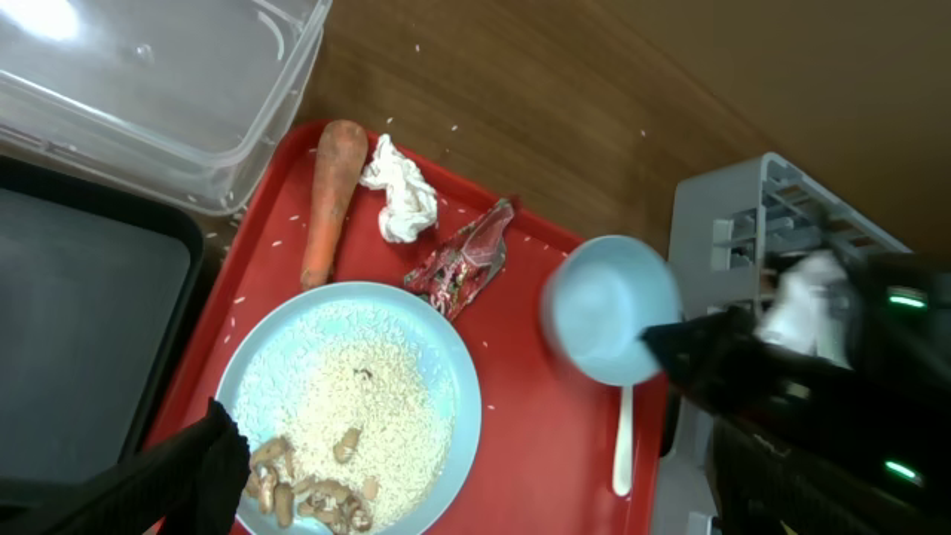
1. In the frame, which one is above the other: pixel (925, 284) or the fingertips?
Pixel (925, 284).
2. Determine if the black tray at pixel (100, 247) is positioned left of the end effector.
Yes.
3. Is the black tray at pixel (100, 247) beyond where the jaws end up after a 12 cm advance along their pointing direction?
Yes.
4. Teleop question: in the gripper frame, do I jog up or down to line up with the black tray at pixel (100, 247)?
Down.
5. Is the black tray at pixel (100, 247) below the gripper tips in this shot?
No.
